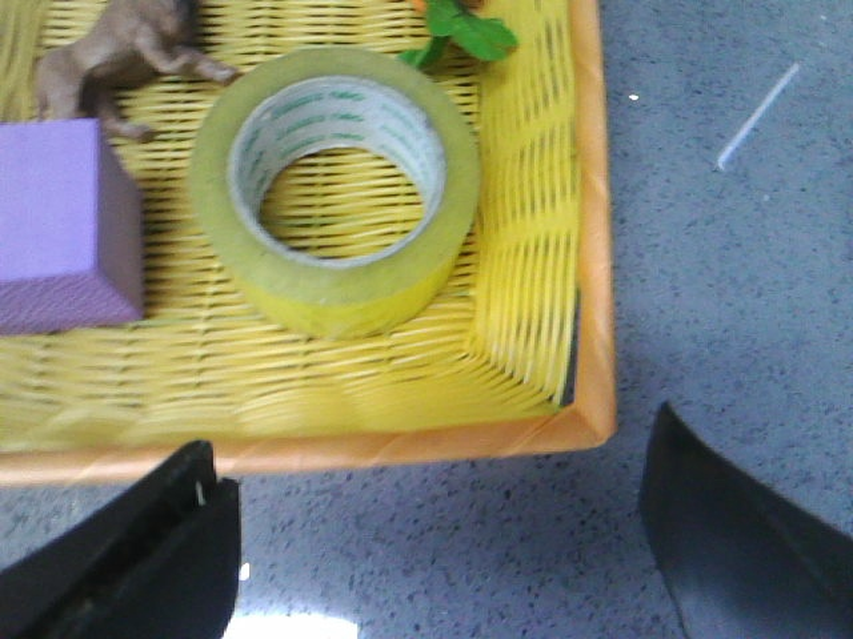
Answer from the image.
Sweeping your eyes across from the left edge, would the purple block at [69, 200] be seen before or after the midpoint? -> before
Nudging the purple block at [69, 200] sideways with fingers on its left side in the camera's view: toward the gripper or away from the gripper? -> toward the gripper
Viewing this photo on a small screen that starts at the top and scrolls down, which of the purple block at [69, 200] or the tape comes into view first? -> the tape
